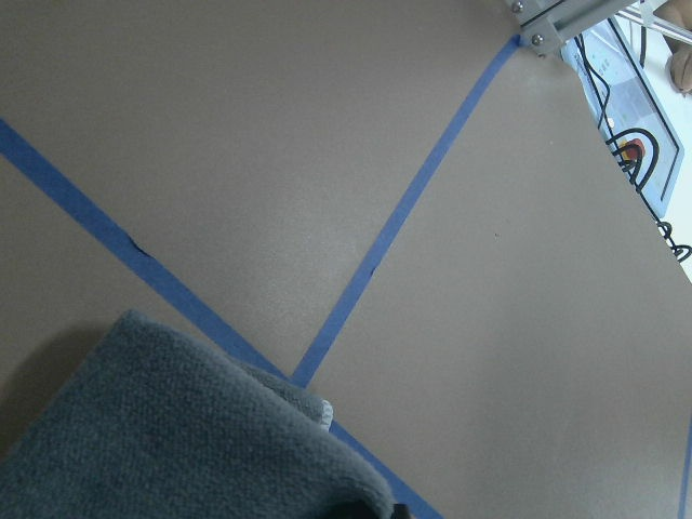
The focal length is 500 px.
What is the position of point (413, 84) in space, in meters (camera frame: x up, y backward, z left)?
(0.119, -0.336, -0.045)

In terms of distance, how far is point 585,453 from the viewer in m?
0.374

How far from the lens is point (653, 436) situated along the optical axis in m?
0.441

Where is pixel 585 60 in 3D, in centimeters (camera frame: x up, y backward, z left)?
(26.4, -65.5, -31.3)

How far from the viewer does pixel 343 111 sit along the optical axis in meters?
0.294

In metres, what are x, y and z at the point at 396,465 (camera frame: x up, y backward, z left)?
(-0.109, -0.268, -0.027)

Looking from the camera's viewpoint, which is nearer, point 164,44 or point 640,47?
point 164,44

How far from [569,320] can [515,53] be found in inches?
8.89

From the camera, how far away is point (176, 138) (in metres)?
0.230

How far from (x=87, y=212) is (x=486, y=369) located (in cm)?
24.8

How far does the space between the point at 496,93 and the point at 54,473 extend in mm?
373

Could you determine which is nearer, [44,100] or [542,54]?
[44,100]

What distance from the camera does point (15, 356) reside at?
17.8 cm

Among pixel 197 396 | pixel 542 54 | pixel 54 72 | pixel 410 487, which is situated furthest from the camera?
pixel 542 54

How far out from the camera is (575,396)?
0.381 meters

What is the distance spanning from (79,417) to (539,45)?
43.8cm

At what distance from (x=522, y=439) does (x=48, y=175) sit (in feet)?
1.023

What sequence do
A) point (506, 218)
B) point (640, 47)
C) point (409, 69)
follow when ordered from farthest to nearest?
point (640, 47), point (506, 218), point (409, 69)

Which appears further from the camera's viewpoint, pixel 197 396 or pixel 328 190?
pixel 328 190

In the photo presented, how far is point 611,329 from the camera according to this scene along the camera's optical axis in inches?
17.04

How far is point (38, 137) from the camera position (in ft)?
0.641

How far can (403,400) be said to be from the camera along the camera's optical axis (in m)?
0.280

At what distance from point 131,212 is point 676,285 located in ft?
1.793
